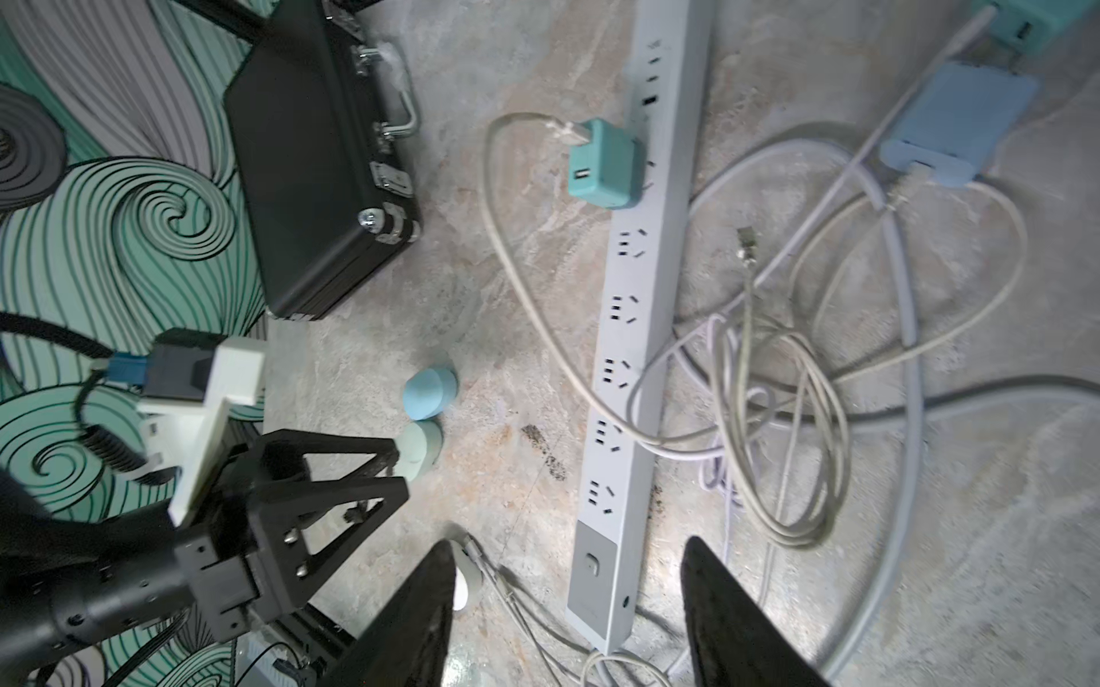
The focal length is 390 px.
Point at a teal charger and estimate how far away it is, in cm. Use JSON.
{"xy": [605, 164], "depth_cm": 23.2}
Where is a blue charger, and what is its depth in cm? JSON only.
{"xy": [957, 122], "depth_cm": 19.7}
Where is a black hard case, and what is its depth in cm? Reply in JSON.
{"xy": [314, 161], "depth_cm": 39.6}
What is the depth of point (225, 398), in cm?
20.7
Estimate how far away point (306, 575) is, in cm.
21.7
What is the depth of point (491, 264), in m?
0.363
